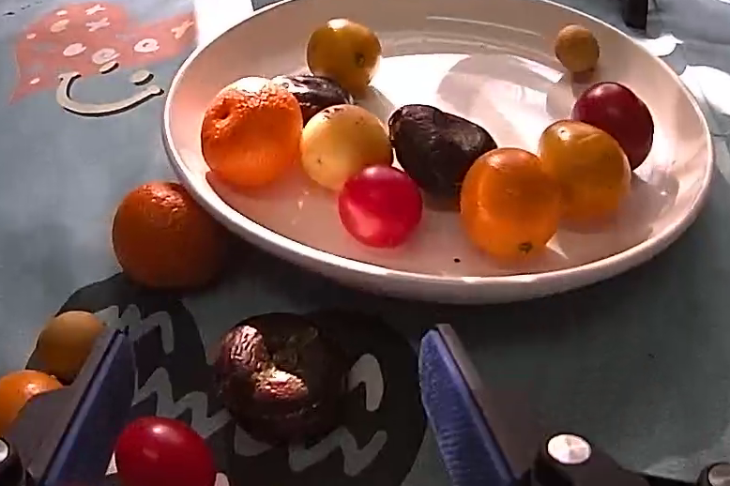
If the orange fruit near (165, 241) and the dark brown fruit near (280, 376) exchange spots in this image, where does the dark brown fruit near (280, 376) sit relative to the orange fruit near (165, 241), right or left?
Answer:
Left.
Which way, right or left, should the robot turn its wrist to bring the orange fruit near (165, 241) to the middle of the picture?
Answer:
Left.
